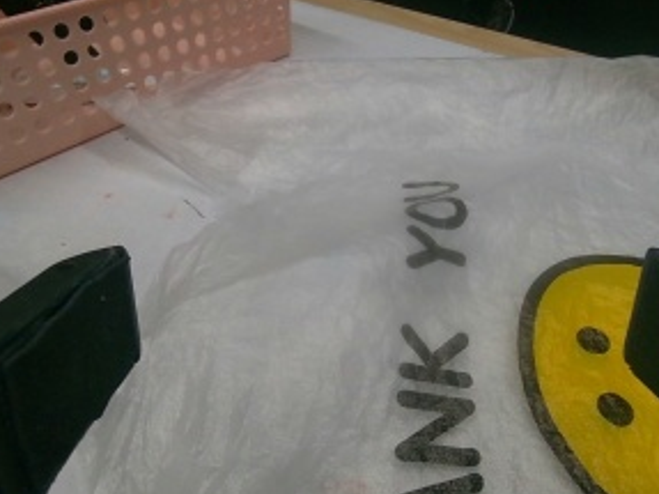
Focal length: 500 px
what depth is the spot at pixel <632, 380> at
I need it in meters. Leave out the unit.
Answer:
0.175
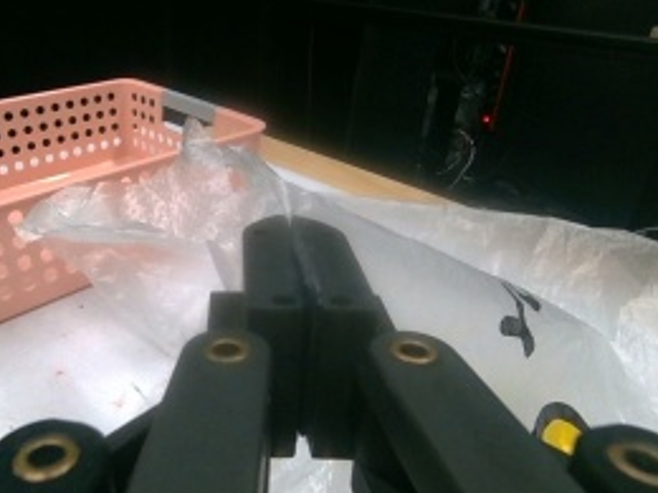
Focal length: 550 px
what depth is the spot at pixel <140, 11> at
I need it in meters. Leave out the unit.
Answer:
1.223
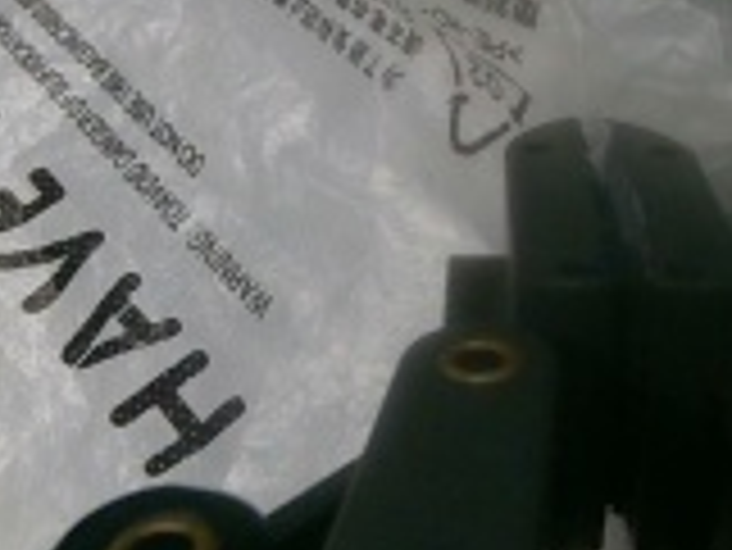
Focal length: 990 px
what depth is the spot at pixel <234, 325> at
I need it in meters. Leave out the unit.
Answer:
0.142
